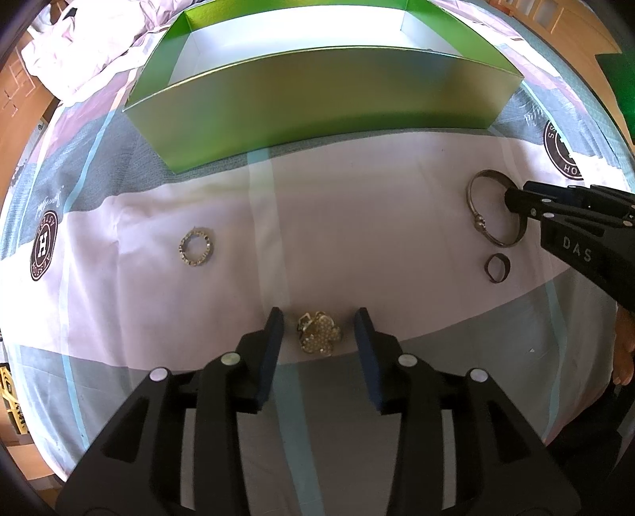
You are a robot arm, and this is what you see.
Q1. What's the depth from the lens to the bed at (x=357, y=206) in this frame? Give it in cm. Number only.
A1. 14.2

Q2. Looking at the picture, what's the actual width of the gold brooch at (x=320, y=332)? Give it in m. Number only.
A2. 0.022

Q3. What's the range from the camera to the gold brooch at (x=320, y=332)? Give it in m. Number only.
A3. 0.120

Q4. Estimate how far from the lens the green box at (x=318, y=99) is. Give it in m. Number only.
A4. 0.122

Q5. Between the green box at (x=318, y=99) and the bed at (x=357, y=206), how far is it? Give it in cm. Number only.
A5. 6.9

